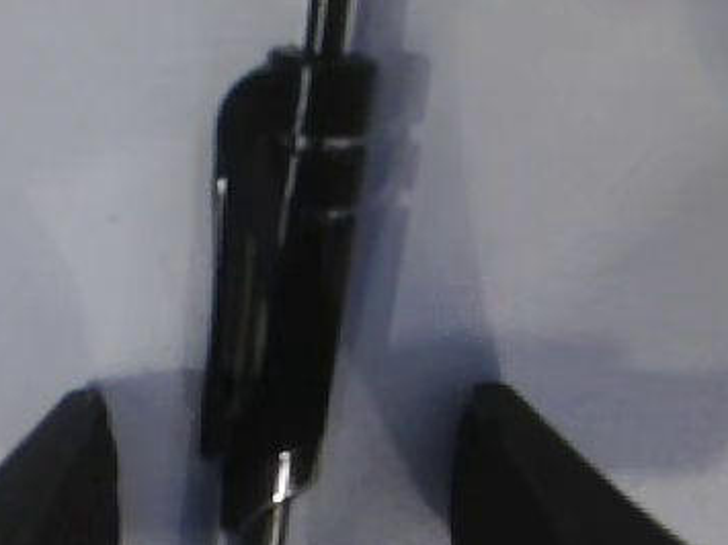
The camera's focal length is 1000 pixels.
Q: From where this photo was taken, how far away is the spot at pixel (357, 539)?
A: 126 mm
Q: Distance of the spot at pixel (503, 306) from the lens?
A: 116 mm
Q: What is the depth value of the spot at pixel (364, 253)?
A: 113 mm
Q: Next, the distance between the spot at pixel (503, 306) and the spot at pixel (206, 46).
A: 44 mm
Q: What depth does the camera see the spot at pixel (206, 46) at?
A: 105 mm
